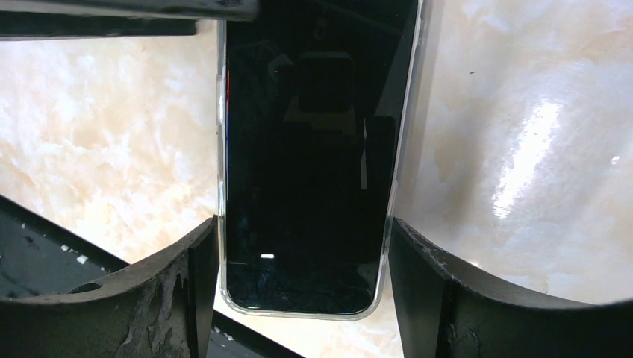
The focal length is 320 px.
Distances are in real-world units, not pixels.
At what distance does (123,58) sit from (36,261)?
0.198 metres

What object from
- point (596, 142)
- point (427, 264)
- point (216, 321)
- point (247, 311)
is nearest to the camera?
point (427, 264)

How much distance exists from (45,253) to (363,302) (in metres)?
0.260

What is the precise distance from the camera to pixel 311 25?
0.117 metres

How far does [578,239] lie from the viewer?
5.02 inches

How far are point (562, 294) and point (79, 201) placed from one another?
0.289 metres

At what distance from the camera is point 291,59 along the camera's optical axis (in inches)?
4.74

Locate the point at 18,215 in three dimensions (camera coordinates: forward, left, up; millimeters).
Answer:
(254, 238, -28)

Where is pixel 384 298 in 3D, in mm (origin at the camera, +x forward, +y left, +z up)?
(165, -35, -60)

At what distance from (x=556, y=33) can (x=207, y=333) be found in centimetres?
16.4

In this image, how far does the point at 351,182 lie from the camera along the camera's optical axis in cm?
13.2

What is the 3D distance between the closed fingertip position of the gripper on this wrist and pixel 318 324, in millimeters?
71

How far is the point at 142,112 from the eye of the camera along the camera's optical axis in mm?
185

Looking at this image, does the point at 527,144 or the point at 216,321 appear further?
the point at 216,321

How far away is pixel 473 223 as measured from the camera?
140 millimetres

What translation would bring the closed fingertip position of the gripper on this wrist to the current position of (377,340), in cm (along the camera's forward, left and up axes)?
(2.4, -3.7, -6.6)

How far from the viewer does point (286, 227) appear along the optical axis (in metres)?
0.138

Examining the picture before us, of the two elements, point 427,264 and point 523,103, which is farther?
point 523,103

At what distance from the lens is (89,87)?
0.193 meters

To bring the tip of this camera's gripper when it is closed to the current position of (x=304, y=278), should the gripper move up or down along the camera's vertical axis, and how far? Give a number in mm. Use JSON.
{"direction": "down", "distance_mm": 23}

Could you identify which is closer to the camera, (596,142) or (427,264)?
(427,264)

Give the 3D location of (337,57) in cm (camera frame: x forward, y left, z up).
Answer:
(12.0, -0.7, 4.6)

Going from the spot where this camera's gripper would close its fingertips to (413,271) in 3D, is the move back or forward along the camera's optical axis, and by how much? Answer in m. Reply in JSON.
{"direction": "back", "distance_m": 0.041}

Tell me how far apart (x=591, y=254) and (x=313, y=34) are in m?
0.139

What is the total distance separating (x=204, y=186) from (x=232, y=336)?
0.336 ft

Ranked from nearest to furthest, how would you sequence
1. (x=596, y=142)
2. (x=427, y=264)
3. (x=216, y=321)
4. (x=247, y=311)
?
(x=427, y=264) < (x=596, y=142) < (x=247, y=311) < (x=216, y=321)

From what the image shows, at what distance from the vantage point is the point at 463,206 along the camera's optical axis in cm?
13.9
